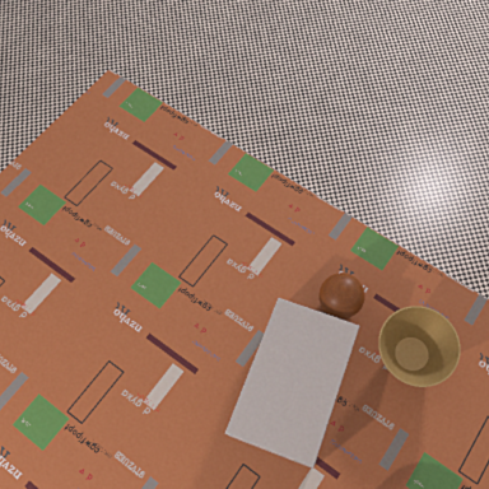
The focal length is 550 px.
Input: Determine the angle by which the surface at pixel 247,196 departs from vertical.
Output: 90°.
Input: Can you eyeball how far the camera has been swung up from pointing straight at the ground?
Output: 24°.
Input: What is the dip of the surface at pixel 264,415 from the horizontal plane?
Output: 0°.
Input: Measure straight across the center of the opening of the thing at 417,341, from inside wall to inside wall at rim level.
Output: 9 cm.
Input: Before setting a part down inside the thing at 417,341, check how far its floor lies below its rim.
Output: 5 cm.
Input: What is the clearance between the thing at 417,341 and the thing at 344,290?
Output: 4 cm.
